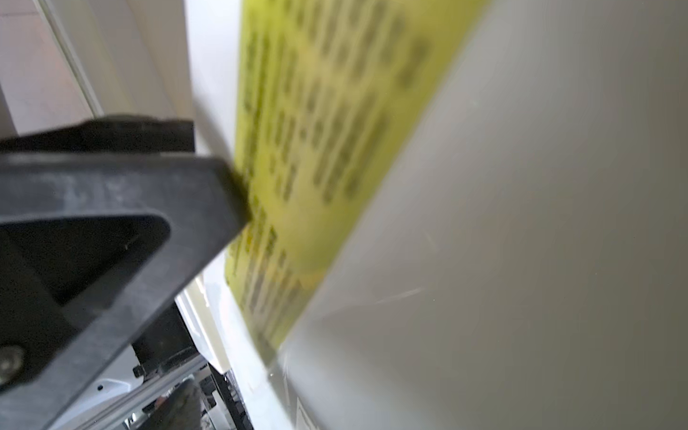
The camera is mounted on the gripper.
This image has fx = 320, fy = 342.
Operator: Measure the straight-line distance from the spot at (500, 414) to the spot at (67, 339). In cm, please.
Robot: 10.0cm
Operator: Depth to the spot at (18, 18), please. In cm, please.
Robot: 51.8cm
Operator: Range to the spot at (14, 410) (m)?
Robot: 0.072m
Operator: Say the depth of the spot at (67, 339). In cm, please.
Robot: 7.7cm
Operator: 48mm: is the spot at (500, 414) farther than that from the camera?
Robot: Yep
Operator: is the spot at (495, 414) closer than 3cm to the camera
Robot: Nope
